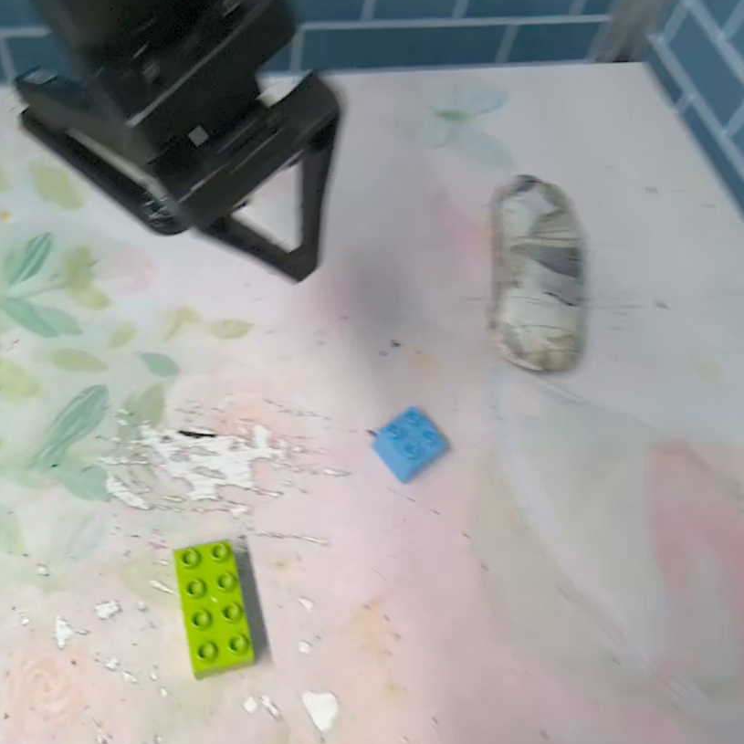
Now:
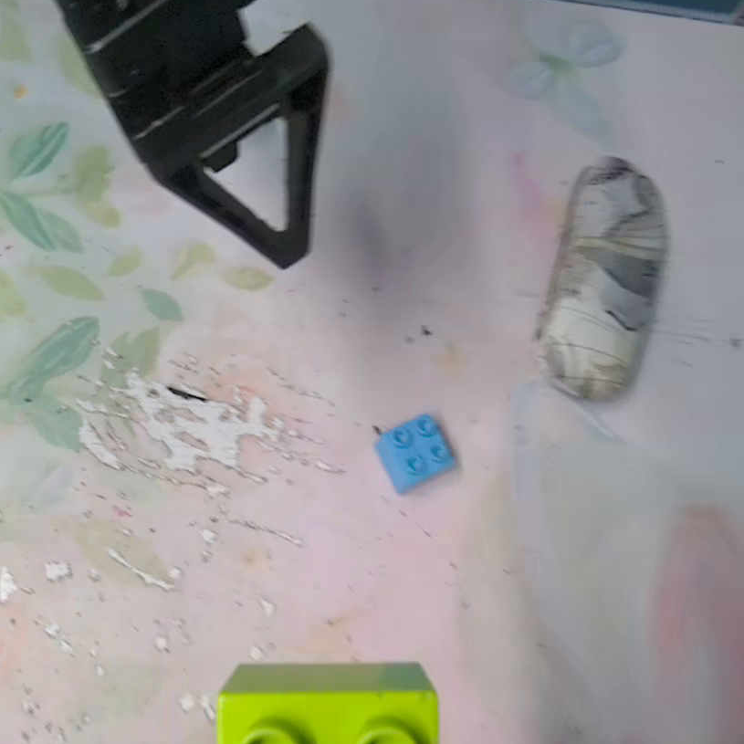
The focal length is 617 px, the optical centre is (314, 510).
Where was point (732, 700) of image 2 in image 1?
out of view
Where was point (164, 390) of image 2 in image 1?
[176, 434]
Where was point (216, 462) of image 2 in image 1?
[234, 486]
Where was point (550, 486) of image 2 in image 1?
[533, 451]
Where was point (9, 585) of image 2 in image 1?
[65, 631]
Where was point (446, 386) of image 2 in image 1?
[423, 385]
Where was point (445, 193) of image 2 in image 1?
[386, 230]
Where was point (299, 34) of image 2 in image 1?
moved
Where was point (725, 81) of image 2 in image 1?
[595, 106]
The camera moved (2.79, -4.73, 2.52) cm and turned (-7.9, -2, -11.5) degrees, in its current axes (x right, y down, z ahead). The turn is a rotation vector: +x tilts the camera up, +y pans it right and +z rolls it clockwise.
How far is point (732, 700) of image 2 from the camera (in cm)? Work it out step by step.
In image 1: out of view, so can't triangulate
Estimated depth ≈ 36.3 cm
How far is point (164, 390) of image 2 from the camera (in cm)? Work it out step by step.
In image 1: (176, 434)
Lens distortion: small, but non-square pixels can throw off triangulation
Estimated depth ≈ 34.8 cm
